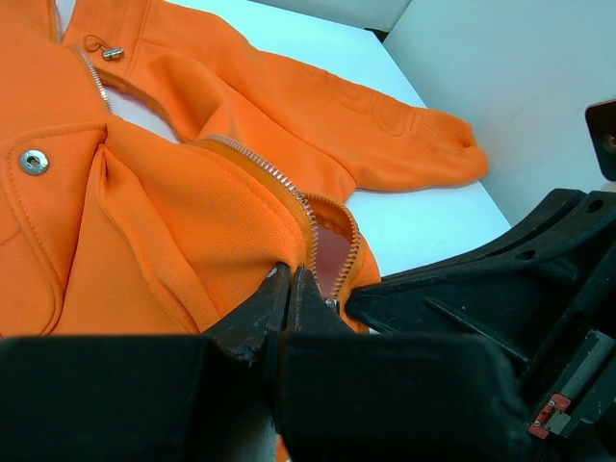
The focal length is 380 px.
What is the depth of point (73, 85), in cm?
32.0
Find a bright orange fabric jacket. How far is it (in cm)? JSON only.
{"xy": [141, 233], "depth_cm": 17.1}
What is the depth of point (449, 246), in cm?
54.8
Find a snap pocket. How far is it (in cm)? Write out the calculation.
Location: (33, 161)
Edges: (34, 150), (34, 174)
Span in the image = 174 - 150 = 24 px
Physical span ~ 1.3 cm
Distance = focal length * physical span / span in the image = 380 * 1.3 / 24 = 20.6 cm
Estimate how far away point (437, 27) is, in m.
0.789
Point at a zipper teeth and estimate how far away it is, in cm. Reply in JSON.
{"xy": [302, 197], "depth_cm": 15.1}
